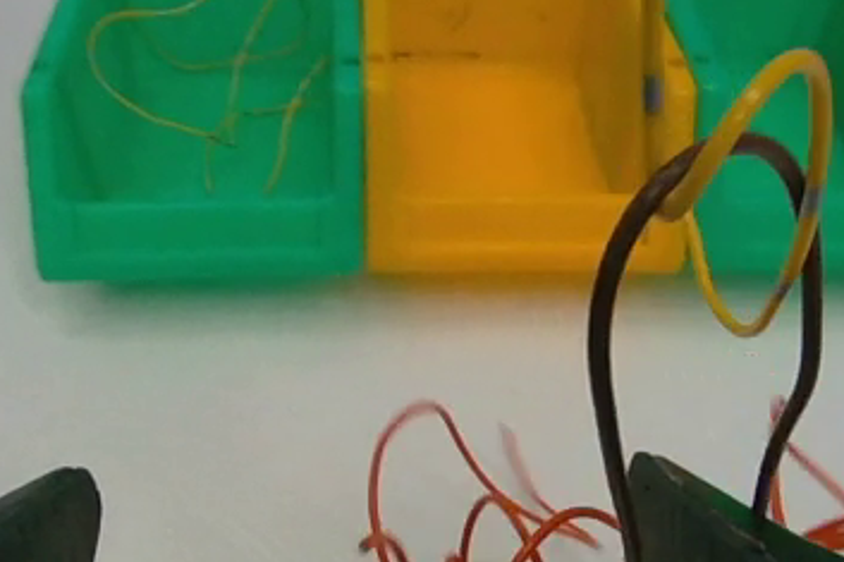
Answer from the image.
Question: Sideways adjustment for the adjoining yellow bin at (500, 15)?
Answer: right by 5.9 cm

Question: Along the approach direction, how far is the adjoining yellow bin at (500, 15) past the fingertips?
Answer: 33.9 cm

